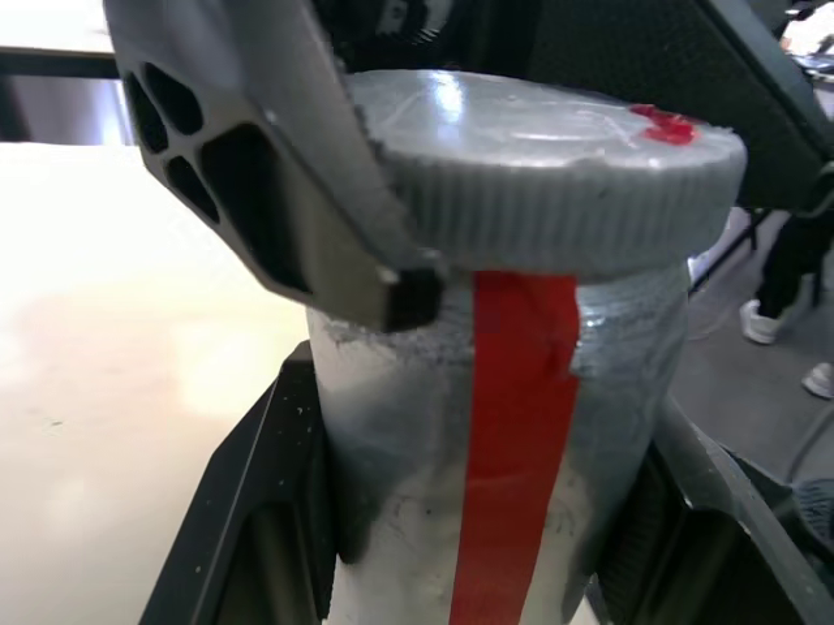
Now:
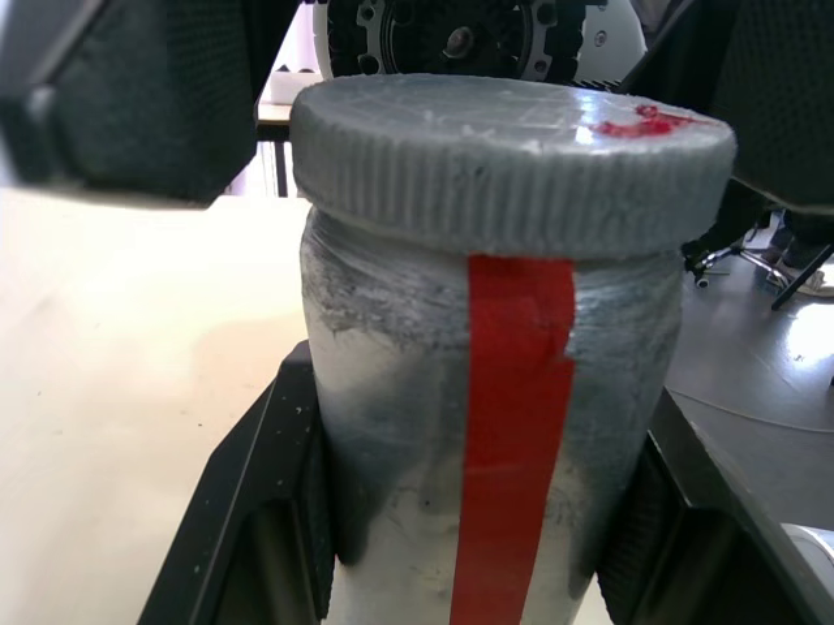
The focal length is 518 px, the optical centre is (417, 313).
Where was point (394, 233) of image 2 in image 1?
moved
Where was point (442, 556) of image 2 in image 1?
moved
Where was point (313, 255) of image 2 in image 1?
moved
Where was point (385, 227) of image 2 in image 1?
moved
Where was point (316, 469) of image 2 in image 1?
on the gripper
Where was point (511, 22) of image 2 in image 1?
out of view
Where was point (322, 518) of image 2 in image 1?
on the gripper
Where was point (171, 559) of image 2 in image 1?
on the gripper
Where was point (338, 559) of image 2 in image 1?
on the gripper
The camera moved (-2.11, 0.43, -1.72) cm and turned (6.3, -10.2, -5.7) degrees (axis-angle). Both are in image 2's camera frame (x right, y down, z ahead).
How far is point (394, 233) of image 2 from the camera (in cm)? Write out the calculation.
In image 1: it moved, so can't triangulate
Depth ≈ 5.1 cm
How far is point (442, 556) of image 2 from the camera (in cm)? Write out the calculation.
In image 1: it moved, so can't triangulate
Depth ≈ 6.3 cm
